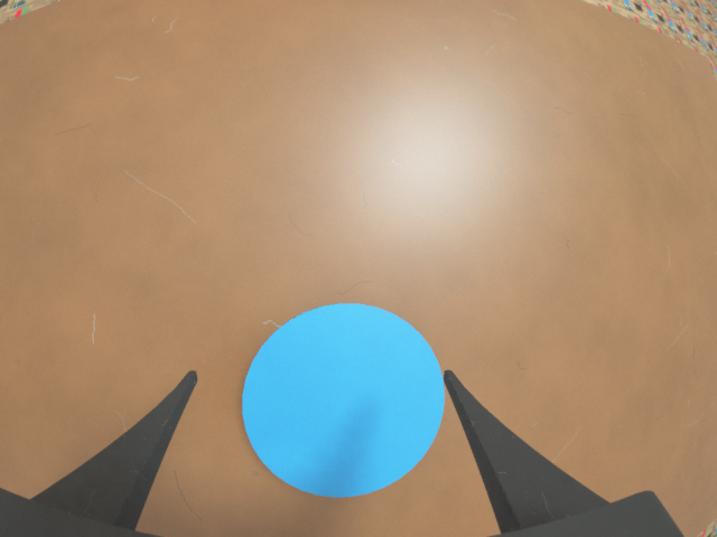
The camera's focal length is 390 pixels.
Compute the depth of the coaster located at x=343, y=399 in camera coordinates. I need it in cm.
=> 18.0
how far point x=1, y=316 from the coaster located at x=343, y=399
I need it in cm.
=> 20.1
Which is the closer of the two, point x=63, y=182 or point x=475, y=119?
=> point x=63, y=182
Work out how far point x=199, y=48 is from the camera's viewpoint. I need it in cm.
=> 18.6
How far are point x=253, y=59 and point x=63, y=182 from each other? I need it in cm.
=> 12.9
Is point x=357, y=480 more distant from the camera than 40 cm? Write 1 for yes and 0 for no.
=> 0
